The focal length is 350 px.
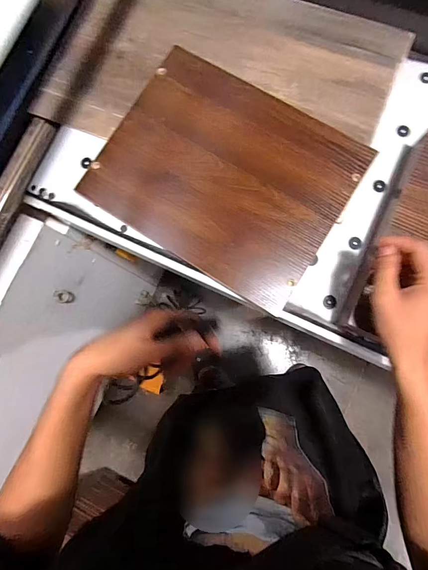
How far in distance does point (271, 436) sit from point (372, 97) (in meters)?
0.535

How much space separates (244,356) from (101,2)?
1209 mm

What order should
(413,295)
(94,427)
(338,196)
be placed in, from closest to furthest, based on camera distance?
1. (413,295)
2. (338,196)
3. (94,427)

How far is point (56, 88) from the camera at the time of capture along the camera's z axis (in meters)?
0.581

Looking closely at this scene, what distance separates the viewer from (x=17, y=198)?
1.970 ft

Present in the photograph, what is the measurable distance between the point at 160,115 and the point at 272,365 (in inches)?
44.63

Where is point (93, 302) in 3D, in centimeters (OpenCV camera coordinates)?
(-32.7, 4.8, 94.0)

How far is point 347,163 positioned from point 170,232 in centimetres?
29.1

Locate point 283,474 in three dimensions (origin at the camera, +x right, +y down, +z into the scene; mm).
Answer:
(65, 177, 324)

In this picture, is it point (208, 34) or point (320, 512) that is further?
point (208, 34)

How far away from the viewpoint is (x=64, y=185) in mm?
566

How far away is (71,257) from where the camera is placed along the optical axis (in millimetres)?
739

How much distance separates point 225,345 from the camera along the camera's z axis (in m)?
1.445

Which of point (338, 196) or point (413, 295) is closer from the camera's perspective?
point (413, 295)

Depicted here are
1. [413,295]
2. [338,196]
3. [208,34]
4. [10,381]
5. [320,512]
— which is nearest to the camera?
[320,512]

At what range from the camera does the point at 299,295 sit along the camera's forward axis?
522mm

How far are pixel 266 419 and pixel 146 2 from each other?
2.247 feet

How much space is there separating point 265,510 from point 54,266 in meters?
0.604

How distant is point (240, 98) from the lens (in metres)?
0.551

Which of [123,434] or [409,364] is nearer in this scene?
[409,364]

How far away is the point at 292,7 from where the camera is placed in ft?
1.888

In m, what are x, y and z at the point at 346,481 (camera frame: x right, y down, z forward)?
(0.135, 0.200, 0.353)

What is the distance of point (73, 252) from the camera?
0.735 meters
